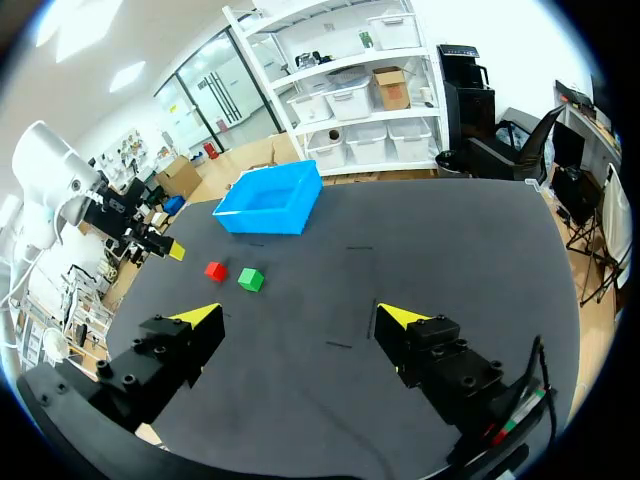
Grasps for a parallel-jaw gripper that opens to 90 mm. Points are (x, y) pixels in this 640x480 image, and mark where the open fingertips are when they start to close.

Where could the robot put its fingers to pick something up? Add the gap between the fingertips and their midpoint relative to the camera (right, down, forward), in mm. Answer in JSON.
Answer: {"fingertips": [[238, 285], [265, 286]], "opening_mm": 62, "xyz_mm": [-102, 94, 362]}

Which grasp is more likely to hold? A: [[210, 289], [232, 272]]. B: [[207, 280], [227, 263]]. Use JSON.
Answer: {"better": "B", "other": "slips"}

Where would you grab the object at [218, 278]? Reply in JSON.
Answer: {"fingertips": [[207, 287], [228, 259]]}

